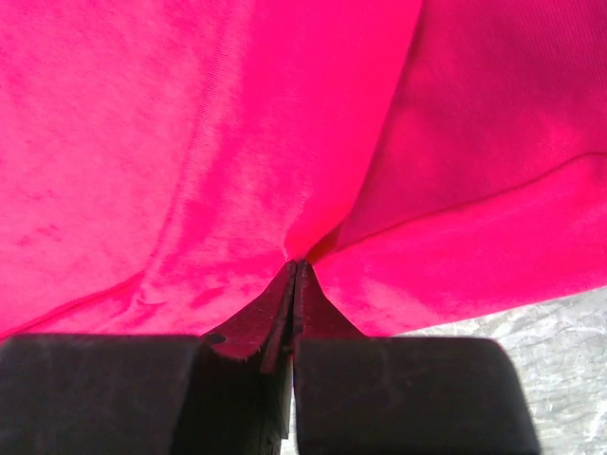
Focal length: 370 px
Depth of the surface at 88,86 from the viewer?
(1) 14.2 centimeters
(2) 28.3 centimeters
1
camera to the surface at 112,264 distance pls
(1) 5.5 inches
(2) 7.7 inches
2
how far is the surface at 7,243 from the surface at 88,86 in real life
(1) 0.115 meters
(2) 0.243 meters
1
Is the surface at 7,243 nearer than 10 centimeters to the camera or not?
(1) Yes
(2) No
2
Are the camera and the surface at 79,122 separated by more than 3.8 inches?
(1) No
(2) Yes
2
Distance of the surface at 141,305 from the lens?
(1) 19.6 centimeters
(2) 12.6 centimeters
1
